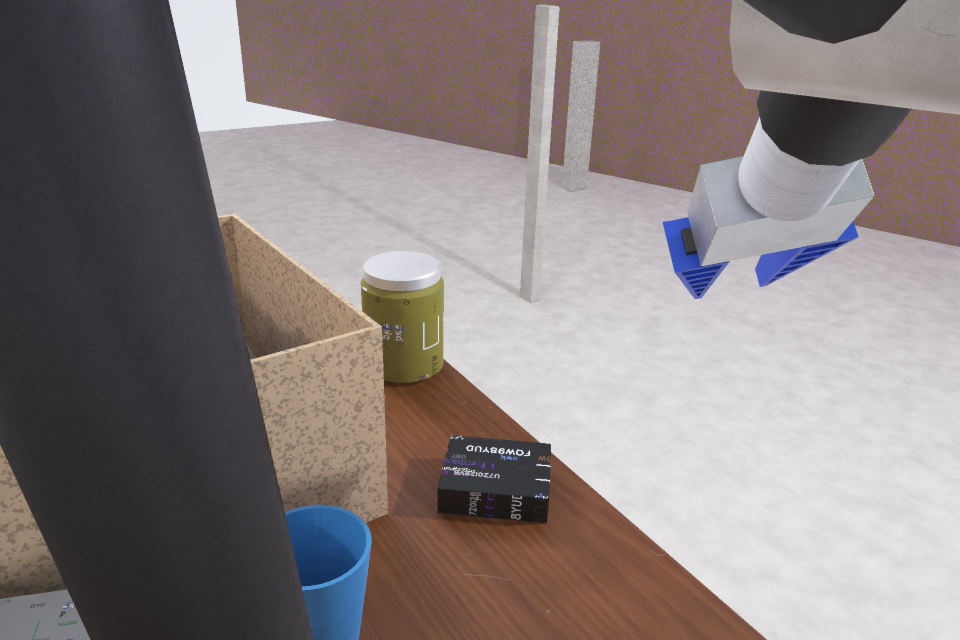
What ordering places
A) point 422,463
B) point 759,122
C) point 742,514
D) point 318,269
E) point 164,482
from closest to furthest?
1. point 164,482
2. point 759,122
3. point 422,463
4. point 742,514
5. point 318,269

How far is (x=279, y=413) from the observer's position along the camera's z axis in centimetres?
51.1

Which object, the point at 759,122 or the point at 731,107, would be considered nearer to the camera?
the point at 759,122

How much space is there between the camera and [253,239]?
70.9cm

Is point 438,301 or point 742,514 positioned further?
point 742,514

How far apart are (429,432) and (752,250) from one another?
391 millimetres

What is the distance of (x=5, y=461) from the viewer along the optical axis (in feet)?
1.364

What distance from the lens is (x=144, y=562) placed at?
161mm

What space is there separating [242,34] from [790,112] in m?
6.018

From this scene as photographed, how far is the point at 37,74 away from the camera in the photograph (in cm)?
11.3

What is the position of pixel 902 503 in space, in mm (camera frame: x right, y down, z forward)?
(956, 415, 1695)

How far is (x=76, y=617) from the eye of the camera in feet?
1.367

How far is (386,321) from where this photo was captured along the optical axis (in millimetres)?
754

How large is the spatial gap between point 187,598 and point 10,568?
35.2 cm

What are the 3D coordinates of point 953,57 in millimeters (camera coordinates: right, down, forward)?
(130, -72, 206)

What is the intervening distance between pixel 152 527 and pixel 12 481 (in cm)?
33.2

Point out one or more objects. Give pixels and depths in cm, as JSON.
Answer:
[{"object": "box", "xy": [495, 479], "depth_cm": 61.1}]

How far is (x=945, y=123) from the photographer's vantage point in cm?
313.8
